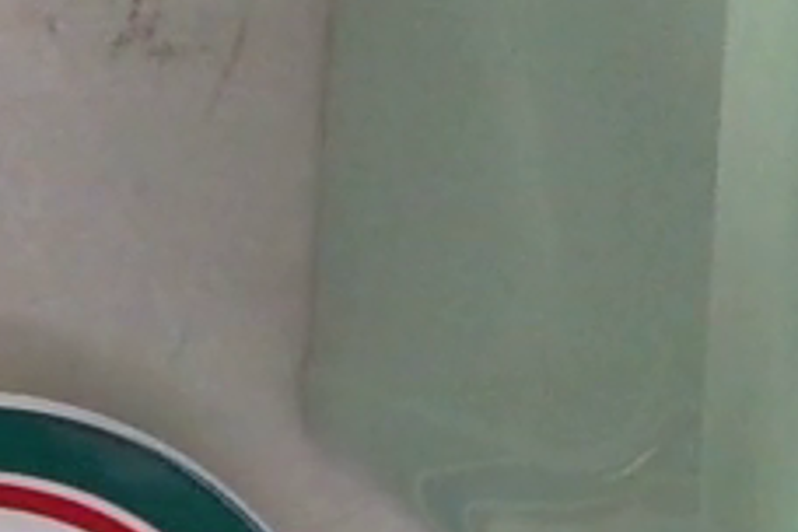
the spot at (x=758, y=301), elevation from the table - 18.6 cm.
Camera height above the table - 29.0 cm.
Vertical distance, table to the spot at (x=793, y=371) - 19.0 cm.
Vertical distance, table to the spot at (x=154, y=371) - 0.0 cm.
